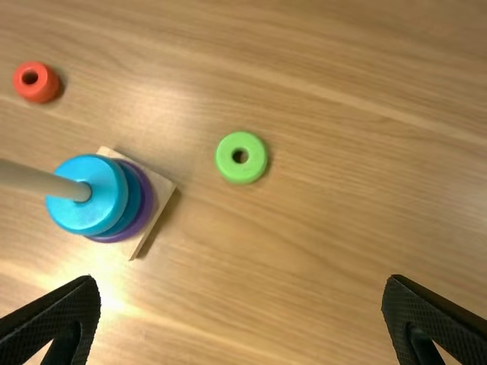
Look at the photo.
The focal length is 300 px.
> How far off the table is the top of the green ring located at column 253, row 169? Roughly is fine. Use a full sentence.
Measured up from the table, the highest point of the green ring located at column 253, row 169 is at 2 centimetres.
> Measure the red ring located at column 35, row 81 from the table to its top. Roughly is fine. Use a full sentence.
In this pose, the height of the red ring located at column 35, row 81 is 2 centimetres.
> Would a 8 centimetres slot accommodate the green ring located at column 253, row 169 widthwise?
Yes
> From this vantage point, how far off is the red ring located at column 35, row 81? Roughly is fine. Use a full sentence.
As far as I can tell, the red ring located at column 35, row 81 is 32 centimetres from the camera.
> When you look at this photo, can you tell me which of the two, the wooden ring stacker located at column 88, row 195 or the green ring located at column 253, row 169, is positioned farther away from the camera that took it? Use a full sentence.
Of the wooden ring stacker located at column 88, row 195 and the green ring located at column 253, row 169, the more distant from the viewpoint is the green ring.
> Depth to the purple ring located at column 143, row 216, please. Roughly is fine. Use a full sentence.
The purple ring located at column 143, row 216 is at a depth of 26 centimetres.
